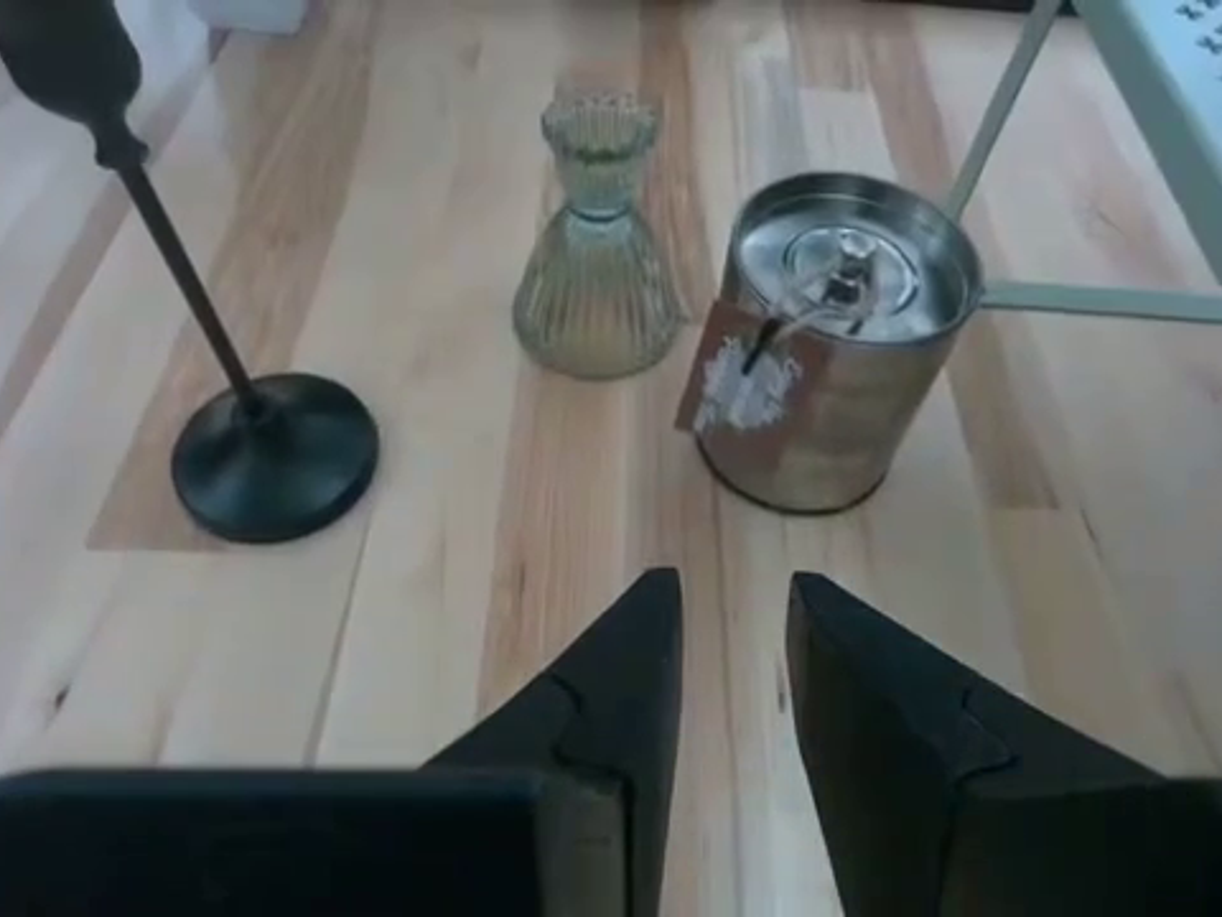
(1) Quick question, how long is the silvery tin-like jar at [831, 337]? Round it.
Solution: That's around 11 centimetres.
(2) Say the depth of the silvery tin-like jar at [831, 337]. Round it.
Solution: That's 22 centimetres.
